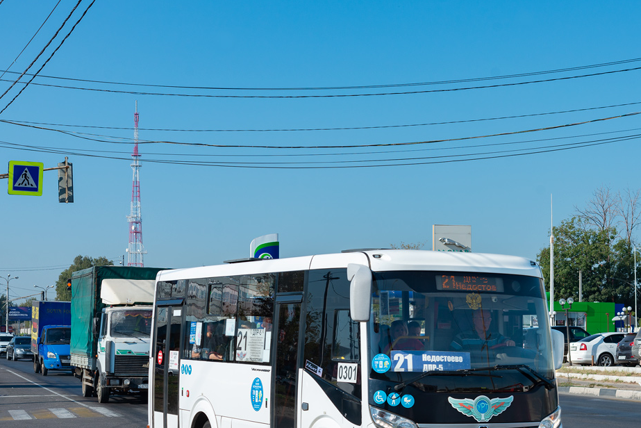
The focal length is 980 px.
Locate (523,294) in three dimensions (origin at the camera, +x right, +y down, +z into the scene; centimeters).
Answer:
(211, 84, 1000)

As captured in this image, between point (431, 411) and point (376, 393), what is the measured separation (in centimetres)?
56

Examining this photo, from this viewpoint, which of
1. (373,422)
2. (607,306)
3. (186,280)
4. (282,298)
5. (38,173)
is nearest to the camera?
(373,422)

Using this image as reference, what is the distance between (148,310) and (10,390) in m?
8.90

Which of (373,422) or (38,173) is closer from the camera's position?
(373,422)

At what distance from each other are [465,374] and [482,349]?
1.13ft

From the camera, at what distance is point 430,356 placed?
9347 millimetres

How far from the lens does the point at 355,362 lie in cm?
942

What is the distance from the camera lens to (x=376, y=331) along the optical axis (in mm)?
9382

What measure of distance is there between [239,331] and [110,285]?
1672 centimetres

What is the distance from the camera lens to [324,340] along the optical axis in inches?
395

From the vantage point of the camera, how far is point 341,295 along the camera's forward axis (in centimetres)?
988

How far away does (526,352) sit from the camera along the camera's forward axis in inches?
382

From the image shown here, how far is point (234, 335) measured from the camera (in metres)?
12.0

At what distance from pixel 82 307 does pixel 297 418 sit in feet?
68.4

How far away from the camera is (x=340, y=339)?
9742 mm

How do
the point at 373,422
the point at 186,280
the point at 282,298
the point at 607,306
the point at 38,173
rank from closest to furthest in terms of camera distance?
the point at 373,422 < the point at 282,298 < the point at 186,280 < the point at 38,173 < the point at 607,306

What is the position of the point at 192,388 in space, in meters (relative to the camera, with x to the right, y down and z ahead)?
(-1.69, 2.30, 12.90)

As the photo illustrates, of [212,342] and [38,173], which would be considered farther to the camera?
[38,173]

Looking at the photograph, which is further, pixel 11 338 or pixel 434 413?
pixel 11 338

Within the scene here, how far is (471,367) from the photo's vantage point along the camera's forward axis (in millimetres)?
9396

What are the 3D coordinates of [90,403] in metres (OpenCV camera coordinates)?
(-6.27, 5.18, 26.92)

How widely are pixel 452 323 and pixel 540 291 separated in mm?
1239
